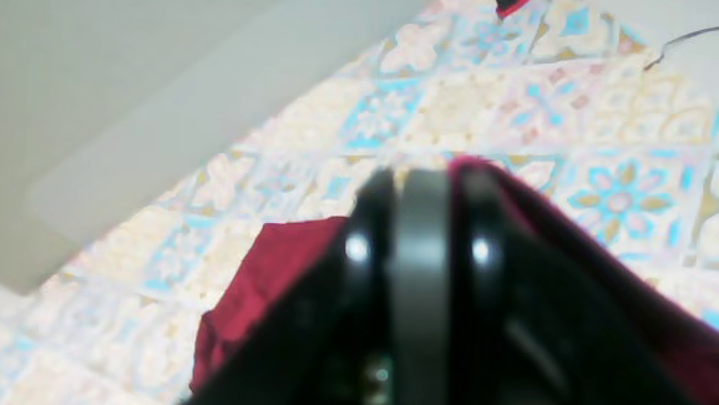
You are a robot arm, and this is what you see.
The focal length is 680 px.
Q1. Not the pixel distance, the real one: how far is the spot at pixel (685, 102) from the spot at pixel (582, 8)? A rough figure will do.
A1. 17 cm.

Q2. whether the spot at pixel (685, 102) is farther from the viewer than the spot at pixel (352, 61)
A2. No.

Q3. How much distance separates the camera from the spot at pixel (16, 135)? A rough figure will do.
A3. 72 cm.

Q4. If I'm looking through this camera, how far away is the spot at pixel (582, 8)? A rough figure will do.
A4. 56 cm.

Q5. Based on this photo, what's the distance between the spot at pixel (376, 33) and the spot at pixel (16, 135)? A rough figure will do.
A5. 37 cm.

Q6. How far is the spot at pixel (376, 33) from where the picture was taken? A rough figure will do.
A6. 72 cm.

